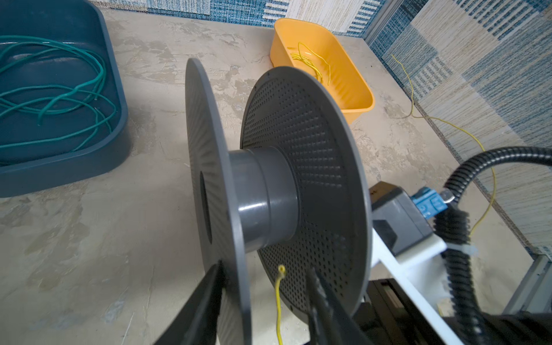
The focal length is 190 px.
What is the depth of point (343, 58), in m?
0.434
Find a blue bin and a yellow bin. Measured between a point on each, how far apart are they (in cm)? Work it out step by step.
Blue bin: at (39, 167), depth ~ 16.4 cm
Yellow bin: at (348, 88), depth ~ 43.1 cm
Offset in the image plane ~ 41.3 cm
Depth offset = 43.1 - 16.4 = 26.7 cm
Straight-line distance = sqrt(offset in the image plane**2 + depth offset**2) = sqrt(41.3**2 + 26.7**2) = 49.2 cm
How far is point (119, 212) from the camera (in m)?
0.222
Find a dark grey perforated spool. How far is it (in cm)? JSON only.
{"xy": [323, 150], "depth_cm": 10.0}
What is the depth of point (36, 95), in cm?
24.6
